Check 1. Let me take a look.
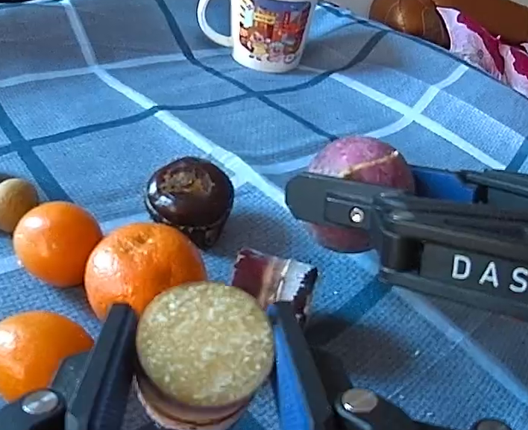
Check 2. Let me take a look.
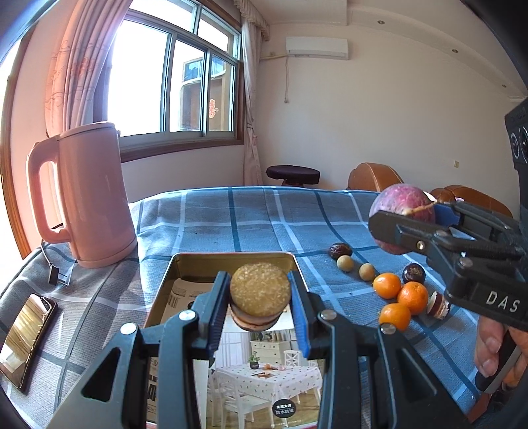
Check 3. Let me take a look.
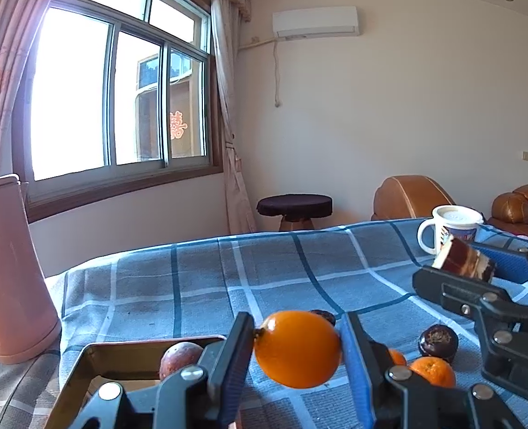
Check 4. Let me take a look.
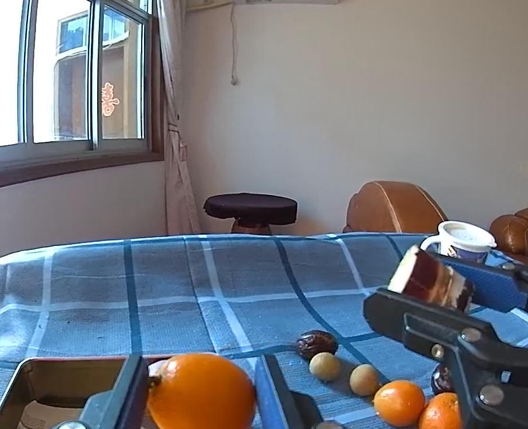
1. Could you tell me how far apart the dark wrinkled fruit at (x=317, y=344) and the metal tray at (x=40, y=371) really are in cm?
Approximately 23.0 centimeters.
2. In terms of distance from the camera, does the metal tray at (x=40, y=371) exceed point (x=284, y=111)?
no
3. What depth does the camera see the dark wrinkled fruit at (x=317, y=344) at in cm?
Estimated at 29.1 centimeters.
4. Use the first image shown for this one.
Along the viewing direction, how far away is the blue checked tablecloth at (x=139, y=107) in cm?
I'd estimate 32.8 centimeters.
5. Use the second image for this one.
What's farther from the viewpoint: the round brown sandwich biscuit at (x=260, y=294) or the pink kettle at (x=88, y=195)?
The pink kettle is the more distant one.
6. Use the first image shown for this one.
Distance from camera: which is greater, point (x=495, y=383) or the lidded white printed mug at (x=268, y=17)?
the lidded white printed mug at (x=268, y=17)
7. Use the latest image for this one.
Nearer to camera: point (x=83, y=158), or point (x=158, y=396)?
The closer one is point (x=158, y=396).
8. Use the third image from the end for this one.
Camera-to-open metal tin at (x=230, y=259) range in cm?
24.4 centimeters from the camera.
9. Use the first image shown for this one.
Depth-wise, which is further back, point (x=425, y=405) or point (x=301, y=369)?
Point (x=425, y=405) is deeper.
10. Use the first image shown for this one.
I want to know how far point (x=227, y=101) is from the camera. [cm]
37.1 centimeters, roughly.
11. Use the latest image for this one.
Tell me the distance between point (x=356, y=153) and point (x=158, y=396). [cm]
approx 255.6 centimeters
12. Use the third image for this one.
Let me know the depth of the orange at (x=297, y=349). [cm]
10.1 centimeters from the camera.
